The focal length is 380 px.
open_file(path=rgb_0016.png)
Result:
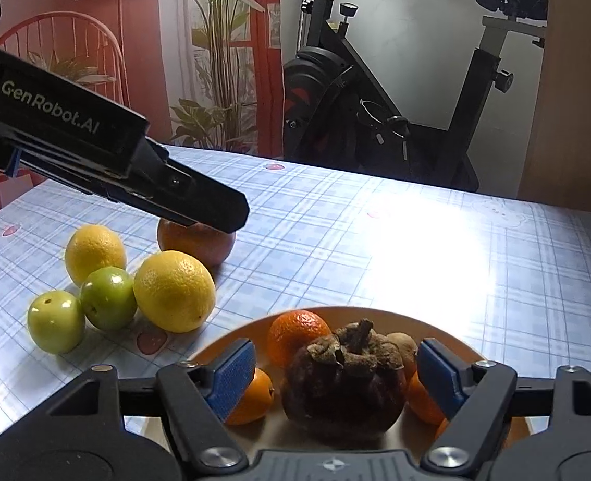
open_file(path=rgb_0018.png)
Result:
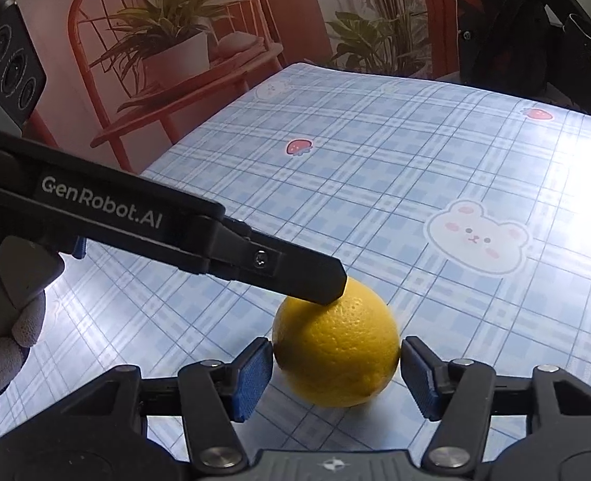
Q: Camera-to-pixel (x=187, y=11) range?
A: 0.670 m
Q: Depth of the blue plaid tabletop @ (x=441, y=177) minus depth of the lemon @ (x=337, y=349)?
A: 0.136 m
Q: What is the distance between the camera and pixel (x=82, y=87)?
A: 0.670 m
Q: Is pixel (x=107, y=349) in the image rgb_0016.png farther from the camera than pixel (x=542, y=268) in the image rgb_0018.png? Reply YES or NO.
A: YES
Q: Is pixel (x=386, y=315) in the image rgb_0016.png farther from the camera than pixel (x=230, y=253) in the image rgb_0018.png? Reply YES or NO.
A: YES
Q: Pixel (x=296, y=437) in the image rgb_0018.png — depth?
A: 0.166 m
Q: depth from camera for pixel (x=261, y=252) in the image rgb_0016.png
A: 0.343 m
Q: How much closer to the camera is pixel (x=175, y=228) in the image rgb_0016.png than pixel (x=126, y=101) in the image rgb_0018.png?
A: 0.434 m
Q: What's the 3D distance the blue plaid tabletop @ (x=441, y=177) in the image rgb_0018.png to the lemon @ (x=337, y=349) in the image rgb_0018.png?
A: 0.182 m
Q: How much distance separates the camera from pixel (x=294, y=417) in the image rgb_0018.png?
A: 0.174 m
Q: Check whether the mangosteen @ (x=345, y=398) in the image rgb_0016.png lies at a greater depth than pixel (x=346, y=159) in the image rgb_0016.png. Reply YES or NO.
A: NO
